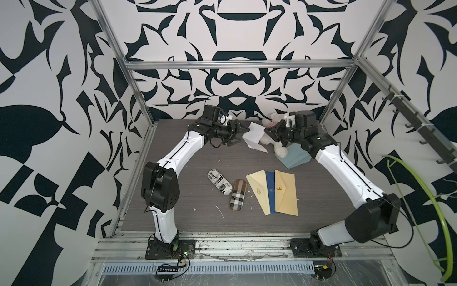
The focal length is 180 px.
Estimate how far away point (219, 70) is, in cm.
98.7
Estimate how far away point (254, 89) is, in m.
1.081
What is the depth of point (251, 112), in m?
1.222
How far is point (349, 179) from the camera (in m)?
0.470
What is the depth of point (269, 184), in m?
0.940
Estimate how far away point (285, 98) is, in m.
1.135
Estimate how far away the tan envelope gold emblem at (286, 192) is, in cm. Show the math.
Real size ≈ 20.6 cm
Edge pixels: (286, 172), (286, 212)
Size in pixels = 212 - 172 = 40 px
Depth = focal length · real size / size in pixels = 180 · 20.6 / 40 = 92.7 cm
